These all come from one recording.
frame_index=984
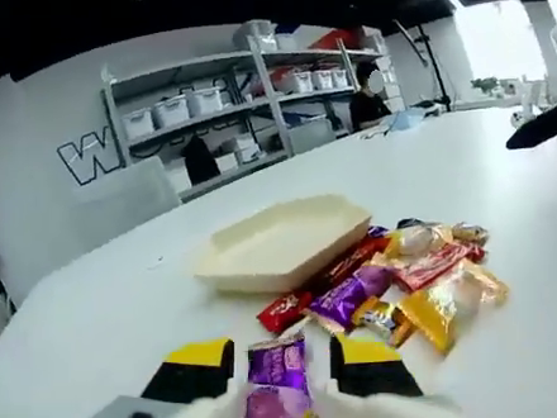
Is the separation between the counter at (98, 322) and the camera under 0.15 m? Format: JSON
{"estimate": false}
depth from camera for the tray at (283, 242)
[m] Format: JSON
{"estimate_m": 0.339}
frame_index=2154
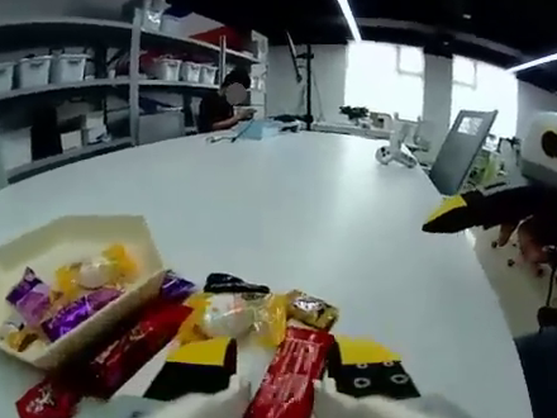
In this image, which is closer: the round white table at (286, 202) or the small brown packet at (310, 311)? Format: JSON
{"estimate": "small brown packet"}
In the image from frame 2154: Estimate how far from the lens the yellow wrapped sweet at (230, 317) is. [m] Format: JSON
{"estimate_m": 0.150}
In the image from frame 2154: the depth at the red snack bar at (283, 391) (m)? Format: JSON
{"estimate_m": 0.105}
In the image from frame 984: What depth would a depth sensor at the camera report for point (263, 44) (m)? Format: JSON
{"estimate_m": 2.482}
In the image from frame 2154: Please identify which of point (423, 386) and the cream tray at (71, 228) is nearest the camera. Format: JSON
{"estimate": "point (423, 386)"}
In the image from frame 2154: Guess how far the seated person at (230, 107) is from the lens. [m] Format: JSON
{"estimate_m": 2.070}
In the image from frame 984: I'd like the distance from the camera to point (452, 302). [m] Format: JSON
{"estimate_m": 0.132}
